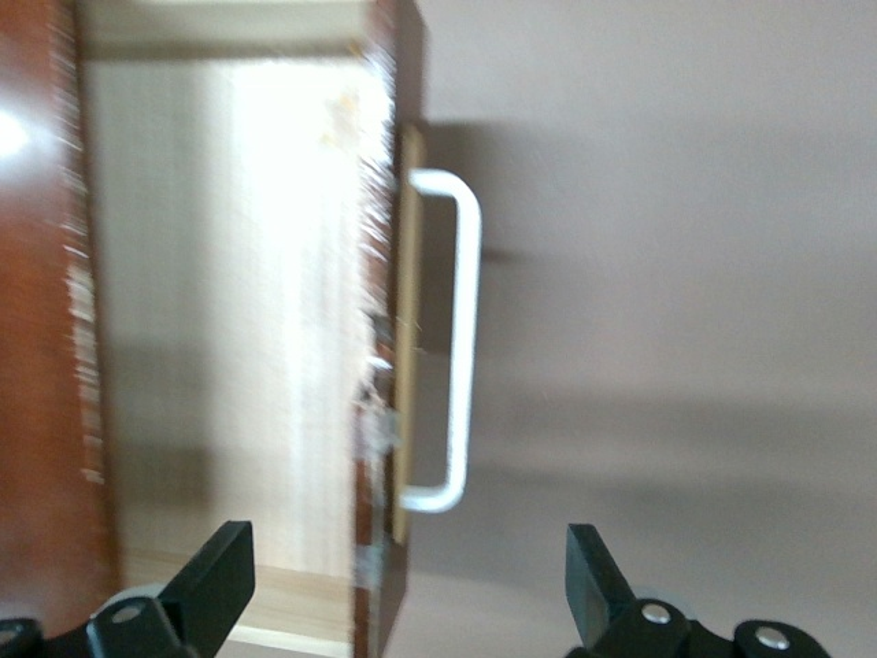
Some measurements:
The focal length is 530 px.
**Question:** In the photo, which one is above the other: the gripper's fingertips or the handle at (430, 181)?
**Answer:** The handle at (430, 181) appears above the gripper's fingertips in the photo.

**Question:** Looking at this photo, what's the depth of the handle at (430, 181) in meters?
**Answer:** The handle at (430, 181) has a depth from the camera of 0.246 metres.

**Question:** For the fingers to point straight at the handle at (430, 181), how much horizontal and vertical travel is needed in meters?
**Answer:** To point right at the handle at (430, 181), I need to shift 0.005 metres to the right and 0.125 metres up.

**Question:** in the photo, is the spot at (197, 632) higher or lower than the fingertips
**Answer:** In the photo, the spot at (197, 632) appears lower than the fingertips.

